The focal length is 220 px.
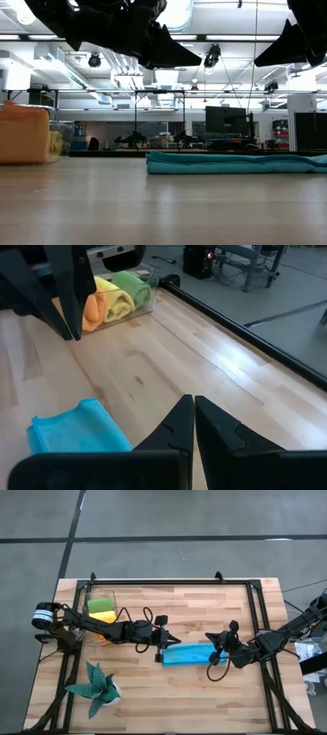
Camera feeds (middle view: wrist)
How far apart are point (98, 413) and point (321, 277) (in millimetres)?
4946

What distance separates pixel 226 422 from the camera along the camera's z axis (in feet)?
0.245

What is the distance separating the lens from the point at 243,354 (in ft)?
1.526

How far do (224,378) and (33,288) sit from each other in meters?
0.320

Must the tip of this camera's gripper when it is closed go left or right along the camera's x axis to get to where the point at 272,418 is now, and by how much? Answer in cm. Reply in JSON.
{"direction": "right", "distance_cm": 15.0}

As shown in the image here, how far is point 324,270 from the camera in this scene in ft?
12.980

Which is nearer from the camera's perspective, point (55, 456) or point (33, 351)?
point (55, 456)

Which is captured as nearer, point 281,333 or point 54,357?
point 54,357

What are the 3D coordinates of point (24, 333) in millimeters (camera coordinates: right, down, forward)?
(-286, -71, 476)

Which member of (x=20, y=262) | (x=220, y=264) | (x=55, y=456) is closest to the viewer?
(x=55, y=456)

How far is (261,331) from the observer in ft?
7.688

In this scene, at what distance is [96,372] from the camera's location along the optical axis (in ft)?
1.297

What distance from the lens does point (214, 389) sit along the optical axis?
375mm

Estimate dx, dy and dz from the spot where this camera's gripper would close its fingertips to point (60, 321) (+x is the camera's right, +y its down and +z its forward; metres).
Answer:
(-0.091, -0.051, 0.055)

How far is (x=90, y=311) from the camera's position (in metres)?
0.469

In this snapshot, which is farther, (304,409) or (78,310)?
(304,409)

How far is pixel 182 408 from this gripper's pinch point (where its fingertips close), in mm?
24

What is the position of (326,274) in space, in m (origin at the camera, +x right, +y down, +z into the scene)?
(2.957, -1.706, 3.805)

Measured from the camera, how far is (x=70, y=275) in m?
0.175

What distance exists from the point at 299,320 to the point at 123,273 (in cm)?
270.5

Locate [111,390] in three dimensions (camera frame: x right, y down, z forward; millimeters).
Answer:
(-83, 36, 361)

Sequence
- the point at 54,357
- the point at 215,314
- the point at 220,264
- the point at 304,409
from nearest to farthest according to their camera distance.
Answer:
1. the point at 304,409
2. the point at 54,357
3. the point at 215,314
4. the point at 220,264

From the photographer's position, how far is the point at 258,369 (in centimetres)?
42.5

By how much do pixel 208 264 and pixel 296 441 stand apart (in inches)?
141.99

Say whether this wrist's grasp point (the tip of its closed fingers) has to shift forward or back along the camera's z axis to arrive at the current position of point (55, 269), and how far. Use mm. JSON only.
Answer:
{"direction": "forward", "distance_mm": 64}

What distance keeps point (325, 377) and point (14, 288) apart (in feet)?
1.549

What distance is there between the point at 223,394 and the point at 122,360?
0.195m
